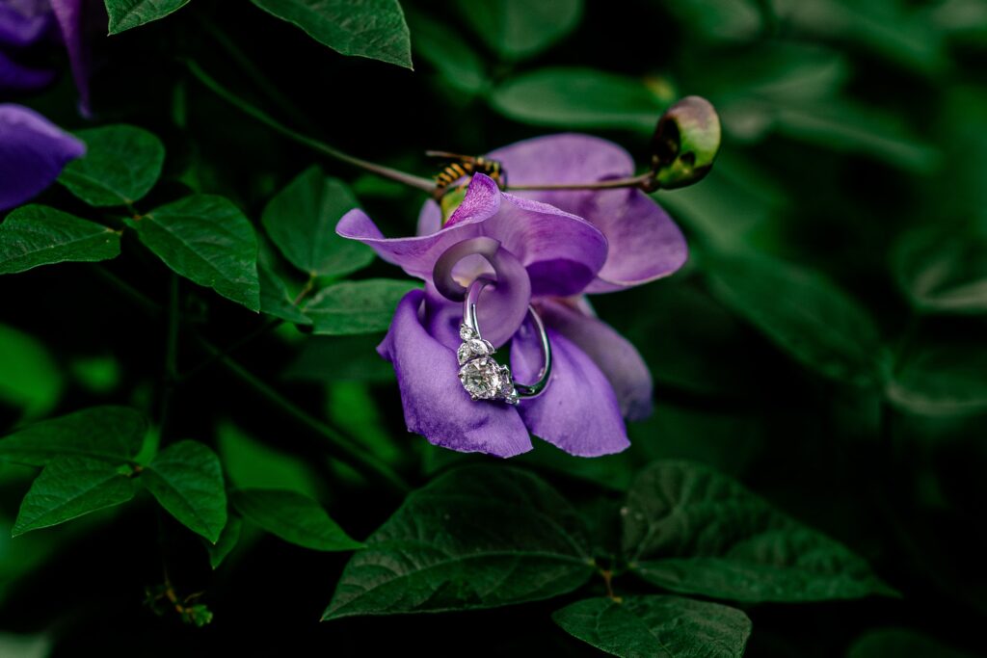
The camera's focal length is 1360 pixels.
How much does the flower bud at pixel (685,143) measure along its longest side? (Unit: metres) About 0.017 metres.
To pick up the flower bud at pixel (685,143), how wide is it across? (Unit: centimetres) Somewhere near 1.1 centimetres.
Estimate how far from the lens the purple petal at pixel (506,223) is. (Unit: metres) 0.220 metres or so.
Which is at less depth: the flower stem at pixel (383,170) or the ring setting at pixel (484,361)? Pretty sure it's the ring setting.
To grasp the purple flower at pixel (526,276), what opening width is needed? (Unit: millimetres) About 56 millimetres.
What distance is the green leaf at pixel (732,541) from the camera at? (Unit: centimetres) Estimated at 25.9 centimetres.
